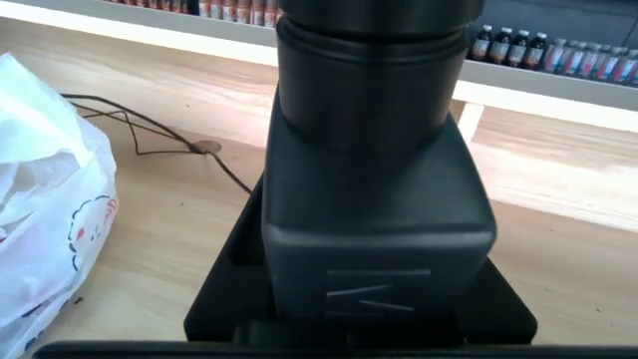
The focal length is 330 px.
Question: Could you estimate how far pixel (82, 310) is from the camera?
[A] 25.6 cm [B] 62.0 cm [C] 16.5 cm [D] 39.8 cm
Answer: [A] 25.6 cm

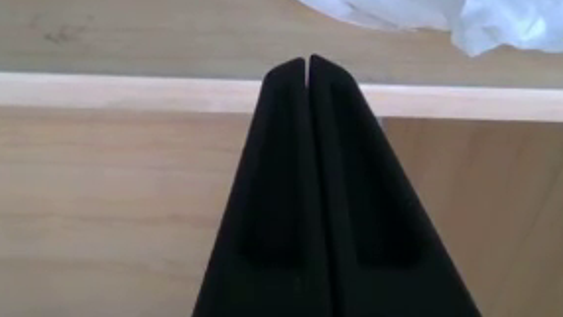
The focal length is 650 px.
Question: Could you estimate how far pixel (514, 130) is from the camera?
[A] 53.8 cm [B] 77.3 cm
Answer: [A] 53.8 cm

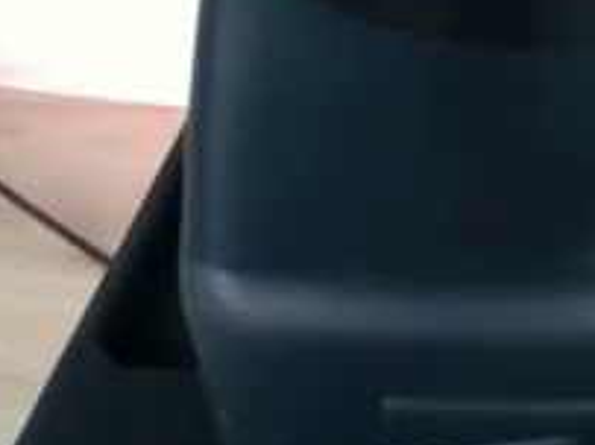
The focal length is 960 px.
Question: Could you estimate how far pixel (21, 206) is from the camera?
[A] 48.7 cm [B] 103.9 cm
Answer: [A] 48.7 cm

